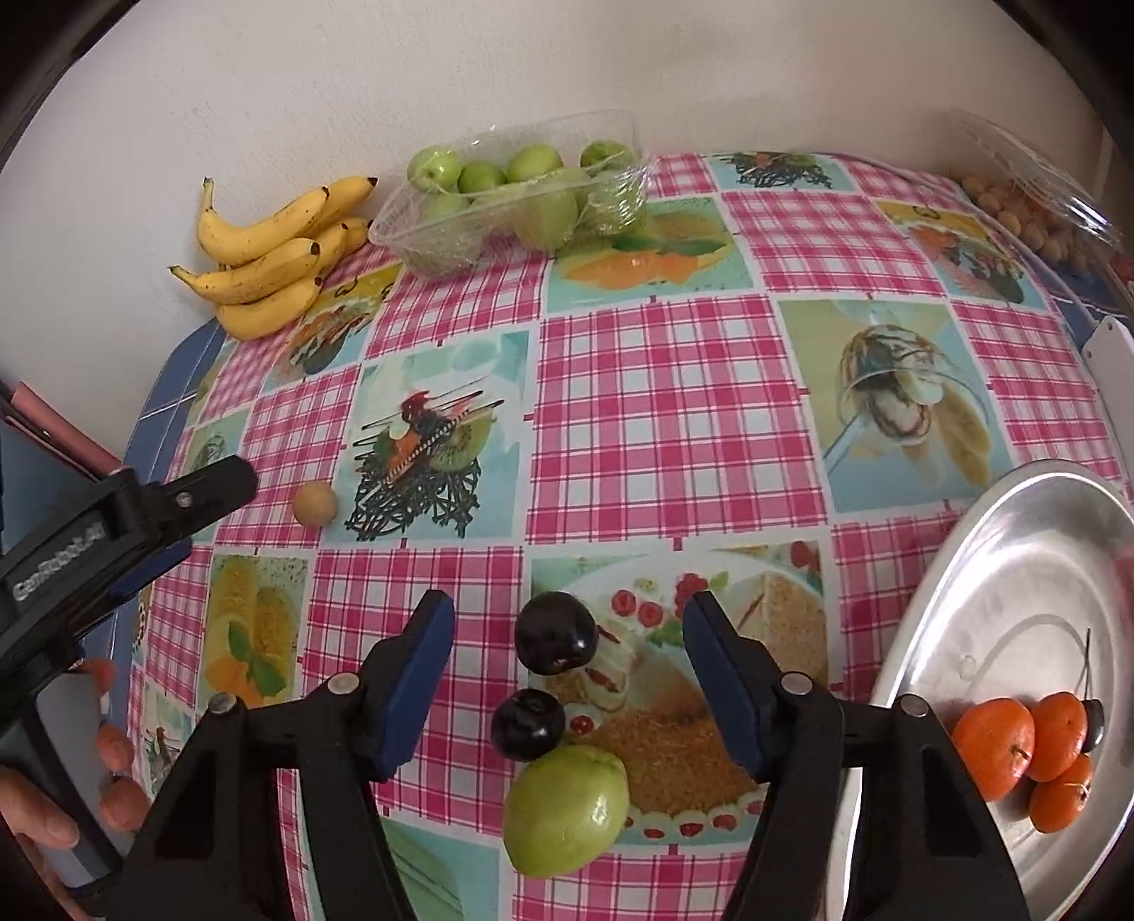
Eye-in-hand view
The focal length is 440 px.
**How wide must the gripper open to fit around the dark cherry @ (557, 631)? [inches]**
1.1 inches

